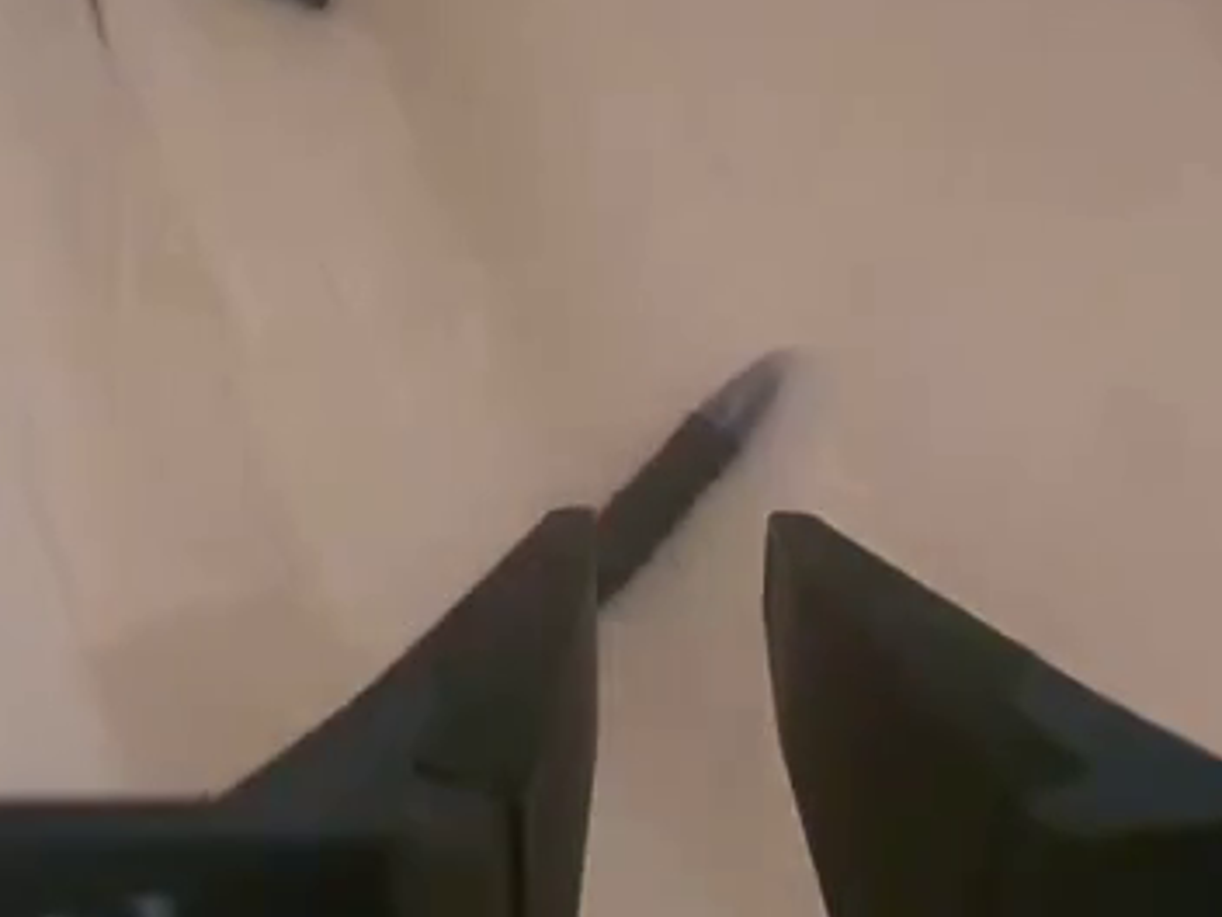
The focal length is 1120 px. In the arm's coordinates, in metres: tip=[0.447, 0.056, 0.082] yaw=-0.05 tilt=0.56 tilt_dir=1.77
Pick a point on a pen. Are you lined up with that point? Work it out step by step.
Pen: pixel (682, 467)
Spot straight below the gripper: (733, 579)
Gap right in the image ≈ -0.008 m
Gap up in the image ≈ 0.019 m
Image right, in the arm's axes = (cos(yaw), sin(yaw)) = (cos(-0.05), sin(-0.05)) = (0.999, -0.050)
Image up, in the arm's axes = (-sin(yaw), cos(yaw)) = (0.050, 0.999)
Move = gap right · image right + gap up · image up = -0.008 · (0.999, -0.050) + 0.019 · (0.050, 0.999) = (-0.007, 0.019) m
New position = tip + move = (0.447, 0.056) + (-0.007, 0.019) = (0.440, 0.075) m
Length of the move = √((-0.007)² + 0.019²) = 0.02025 m
Lined up (within 0.02 m)? 0.02025 ≥ 0.02, so no
